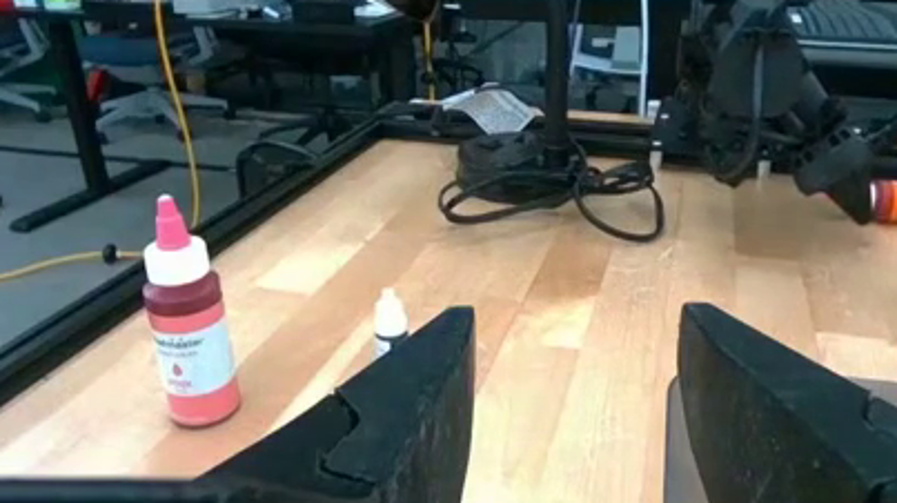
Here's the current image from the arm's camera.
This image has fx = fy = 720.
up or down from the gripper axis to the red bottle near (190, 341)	Down.
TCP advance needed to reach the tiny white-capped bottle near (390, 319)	264 mm.
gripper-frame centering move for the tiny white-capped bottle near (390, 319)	83 mm to the left, then 138 mm down.
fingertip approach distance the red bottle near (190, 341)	208 mm.
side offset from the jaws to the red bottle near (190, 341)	170 mm to the left.
